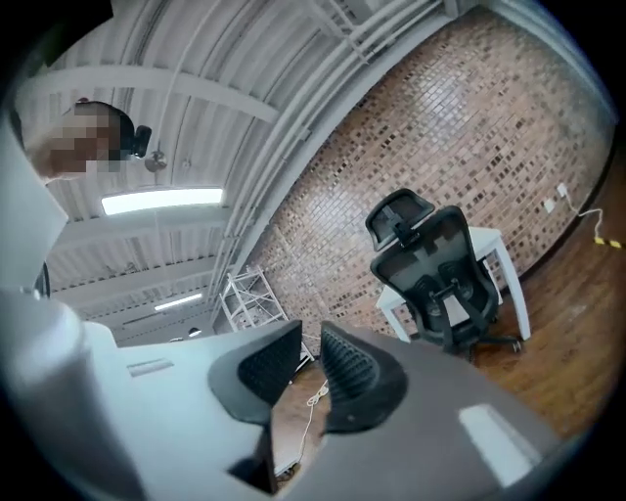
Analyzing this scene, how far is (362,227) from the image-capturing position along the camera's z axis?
2037 mm

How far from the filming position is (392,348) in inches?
2.34
